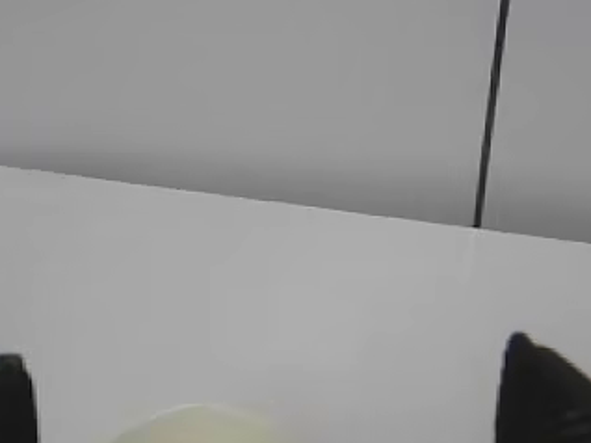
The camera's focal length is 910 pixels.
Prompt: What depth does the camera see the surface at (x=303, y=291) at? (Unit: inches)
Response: About 17.5 in from the camera.

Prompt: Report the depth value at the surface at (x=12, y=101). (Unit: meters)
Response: It's about 0.522 m away.

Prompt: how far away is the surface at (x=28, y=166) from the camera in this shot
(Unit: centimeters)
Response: The camera is 55.1 cm from the surface at (x=28, y=166).

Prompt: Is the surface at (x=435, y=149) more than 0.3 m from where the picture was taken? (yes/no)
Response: yes

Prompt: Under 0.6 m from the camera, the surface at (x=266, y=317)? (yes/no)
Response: yes

